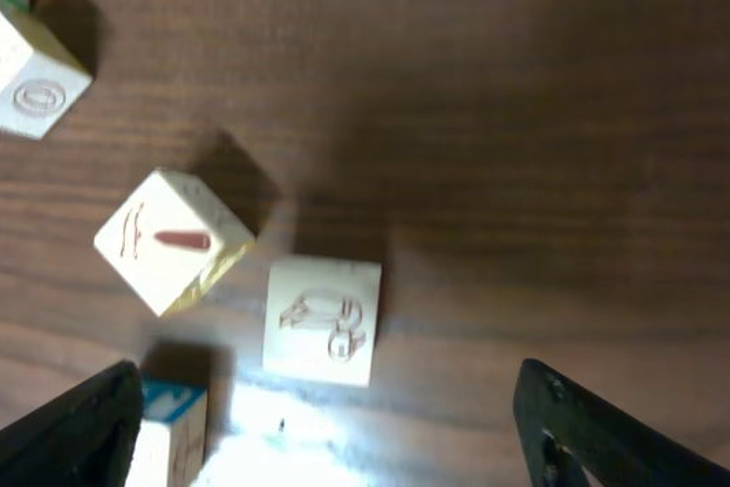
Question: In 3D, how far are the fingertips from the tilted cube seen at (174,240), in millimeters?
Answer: Around 62 mm.

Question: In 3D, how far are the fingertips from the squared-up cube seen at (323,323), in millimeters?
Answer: Around 29 mm.

